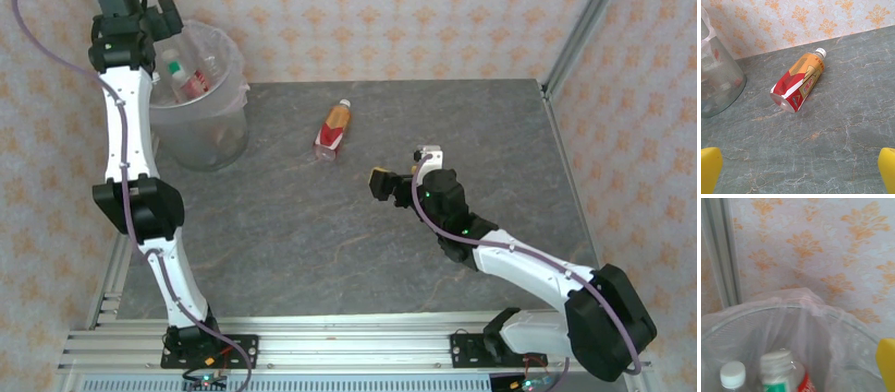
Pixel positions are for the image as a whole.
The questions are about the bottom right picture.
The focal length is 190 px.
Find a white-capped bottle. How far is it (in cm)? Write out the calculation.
Pixel: (732, 374)
Opposite edges: (720, 380), (745, 375)
Apparent size = √((745 − 720)² + (380 − 375)²) = 25 px
True size ≈ 3.4 cm
Depth = focal length × true size / apparent size = 190 × 3.4 / 25 = 25.8 cm
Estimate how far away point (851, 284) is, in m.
0.323
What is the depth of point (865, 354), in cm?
21.0
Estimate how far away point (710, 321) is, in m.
0.204
